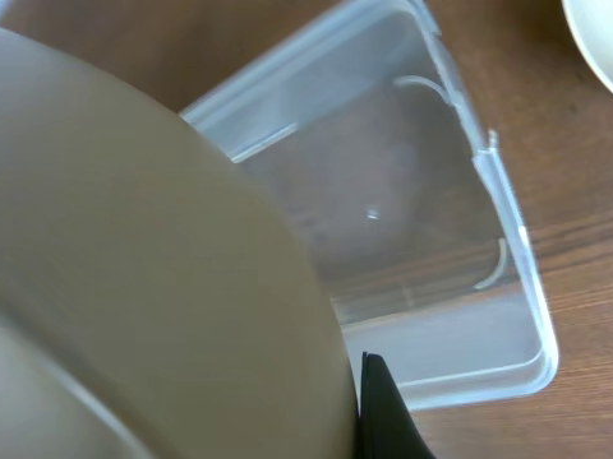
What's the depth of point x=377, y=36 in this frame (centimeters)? 26
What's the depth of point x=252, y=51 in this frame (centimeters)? 32
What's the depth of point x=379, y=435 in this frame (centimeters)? 6
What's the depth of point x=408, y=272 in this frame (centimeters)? 30
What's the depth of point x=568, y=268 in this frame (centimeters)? 24
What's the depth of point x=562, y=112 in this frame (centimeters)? 23
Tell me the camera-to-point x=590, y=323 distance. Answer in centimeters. 24
